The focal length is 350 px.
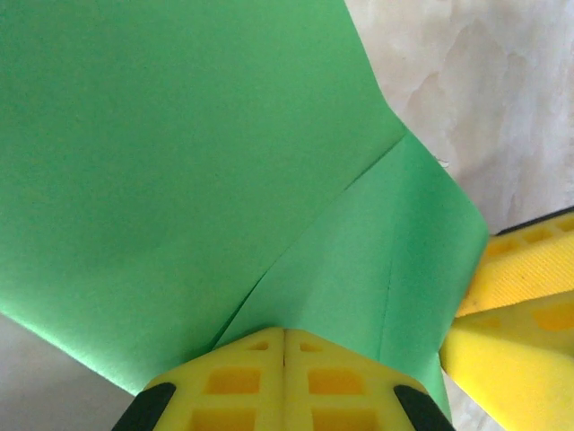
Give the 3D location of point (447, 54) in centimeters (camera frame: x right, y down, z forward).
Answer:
(5.7, -5.6, 11.9)

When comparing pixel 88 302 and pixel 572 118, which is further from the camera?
pixel 572 118

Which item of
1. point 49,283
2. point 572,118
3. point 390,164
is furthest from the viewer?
point 572,118

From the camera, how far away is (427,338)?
120 millimetres

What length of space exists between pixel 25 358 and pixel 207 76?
0.201ft

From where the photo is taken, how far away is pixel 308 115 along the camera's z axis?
0.087 meters

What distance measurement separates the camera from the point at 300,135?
0.087m

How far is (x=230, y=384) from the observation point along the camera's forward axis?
0.237 ft

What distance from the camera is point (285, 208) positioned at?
88mm

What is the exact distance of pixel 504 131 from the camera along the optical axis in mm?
153

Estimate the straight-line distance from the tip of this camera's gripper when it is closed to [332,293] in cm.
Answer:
2.1

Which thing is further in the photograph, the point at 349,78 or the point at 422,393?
the point at 349,78

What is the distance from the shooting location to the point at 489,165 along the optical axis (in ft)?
0.491

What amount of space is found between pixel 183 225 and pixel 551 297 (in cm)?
9.3

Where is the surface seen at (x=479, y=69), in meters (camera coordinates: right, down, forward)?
(0.075, -0.057, 0.133)

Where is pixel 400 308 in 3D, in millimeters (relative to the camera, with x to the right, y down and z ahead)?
(41, 31, 120)

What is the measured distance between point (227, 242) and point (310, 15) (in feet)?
0.186

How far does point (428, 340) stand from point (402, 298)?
0.65 inches

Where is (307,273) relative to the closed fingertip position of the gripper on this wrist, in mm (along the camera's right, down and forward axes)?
(6, -20, 2)

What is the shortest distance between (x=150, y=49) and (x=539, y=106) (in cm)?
18.7

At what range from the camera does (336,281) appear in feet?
0.335

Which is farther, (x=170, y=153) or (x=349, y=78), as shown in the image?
(x=349, y=78)

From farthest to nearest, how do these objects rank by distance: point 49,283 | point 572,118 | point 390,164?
point 572,118
point 390,164
point 49,283

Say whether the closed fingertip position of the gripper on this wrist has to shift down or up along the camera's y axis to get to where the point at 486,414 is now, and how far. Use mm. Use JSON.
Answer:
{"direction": "down", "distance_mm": 75}

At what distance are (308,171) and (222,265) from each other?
0.105ft

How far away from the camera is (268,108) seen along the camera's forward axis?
80mm

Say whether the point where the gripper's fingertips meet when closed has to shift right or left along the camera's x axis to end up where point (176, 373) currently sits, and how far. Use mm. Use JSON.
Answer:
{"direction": "left", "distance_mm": 21}
